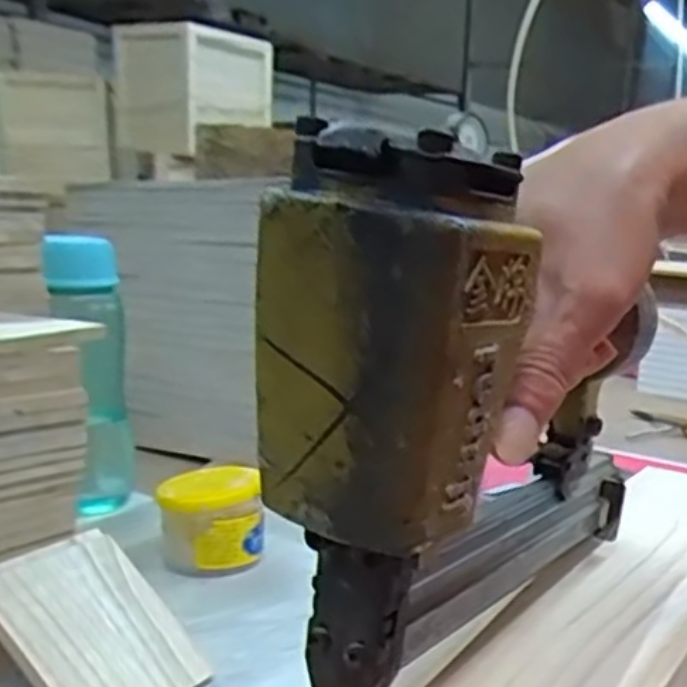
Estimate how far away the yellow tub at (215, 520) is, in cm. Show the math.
Opposite edges: (209, 466), (209, 575)
True size ≈ 8.5 cm
Size in the image = 575 − 466 = 109 px
Focal length ≈ 850 px
Depth = focal length × true size ÷ size in the image = 850 × 8.5 ÷ 109 = 66.3 cm
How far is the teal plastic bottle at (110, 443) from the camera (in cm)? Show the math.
Opposite edges: (70, 233), (112, 512)
True size ≈ 24.3 cm
Size in the image = √((112 − 70)² + (512 − 233)²) = 282 px
Depth = focal length × true size ÷ size in the image = 850 × 24.3 ÷ 282 = 73.2 cm
